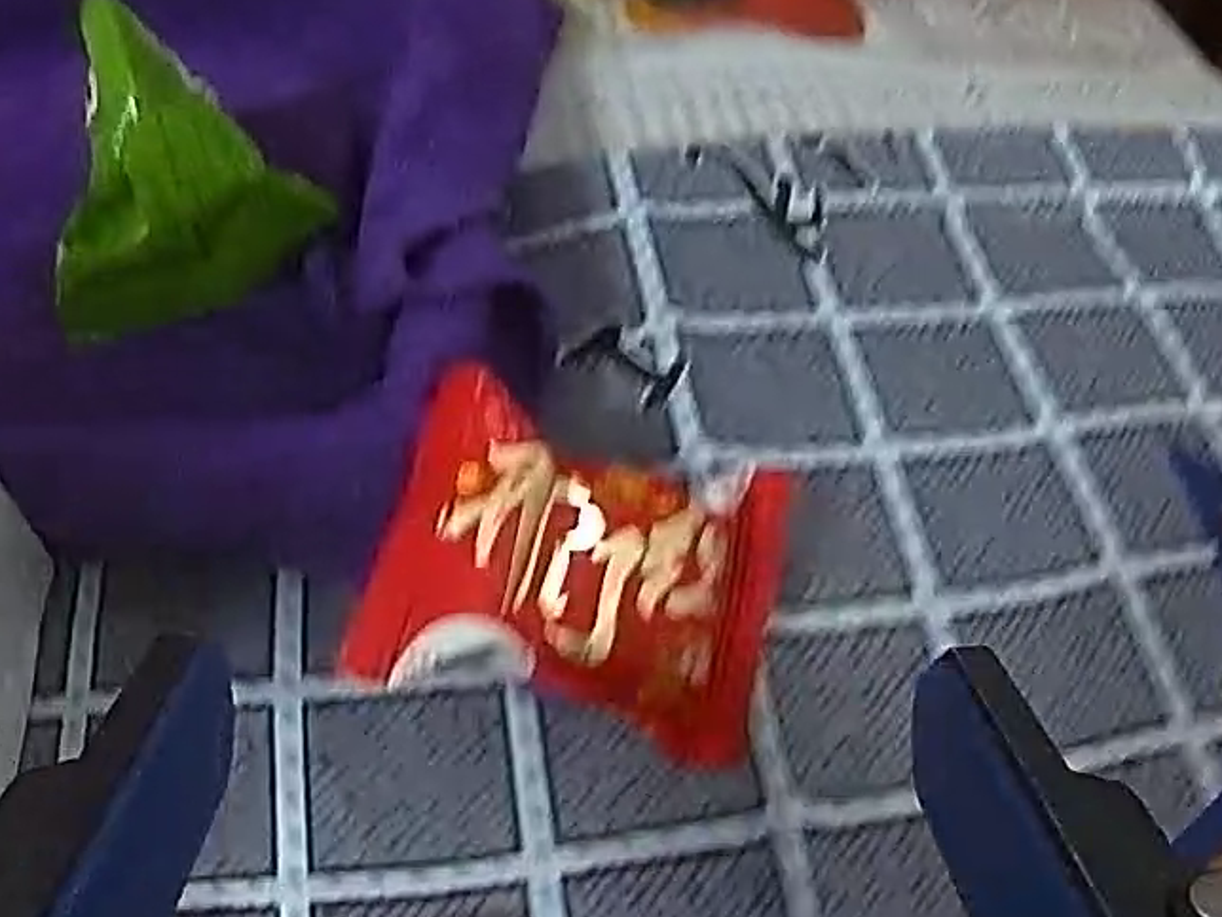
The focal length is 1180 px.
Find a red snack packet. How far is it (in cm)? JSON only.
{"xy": [625, 593], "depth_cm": 18.6}
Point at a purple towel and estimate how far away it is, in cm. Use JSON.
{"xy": [382, 71], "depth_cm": 32.3}
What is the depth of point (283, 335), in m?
0.26
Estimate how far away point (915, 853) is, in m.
0.18
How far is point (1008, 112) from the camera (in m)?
0.34
